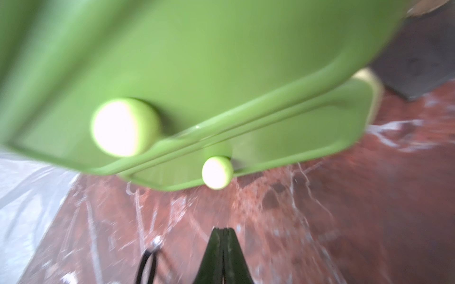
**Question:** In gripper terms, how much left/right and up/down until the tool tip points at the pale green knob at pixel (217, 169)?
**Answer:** left: 0.5cm, up: 2.0cm

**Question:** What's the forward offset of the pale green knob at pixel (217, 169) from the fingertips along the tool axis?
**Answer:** around 3.4cm

